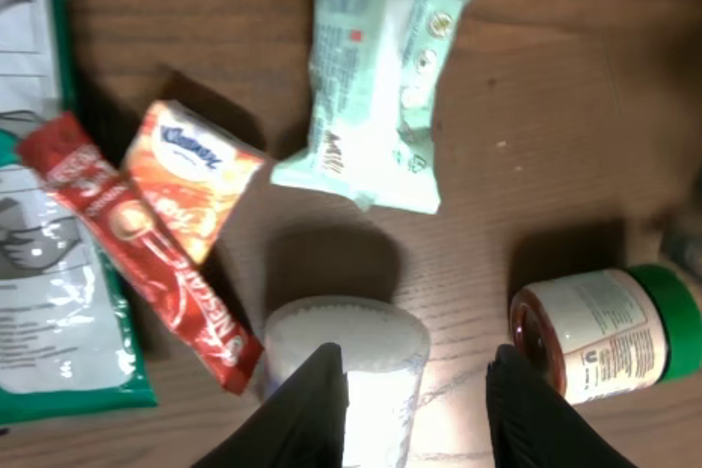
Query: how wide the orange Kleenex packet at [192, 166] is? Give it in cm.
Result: 5.2 cm.
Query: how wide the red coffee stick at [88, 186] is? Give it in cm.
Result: 2.6 cm.
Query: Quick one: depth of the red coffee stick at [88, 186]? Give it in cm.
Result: 20.0 cm.
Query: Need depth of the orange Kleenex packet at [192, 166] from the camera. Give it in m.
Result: 0.222 m.
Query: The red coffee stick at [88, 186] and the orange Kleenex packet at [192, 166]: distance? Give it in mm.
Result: 41 mm.
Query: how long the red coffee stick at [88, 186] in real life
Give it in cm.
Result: 15.0 cm.
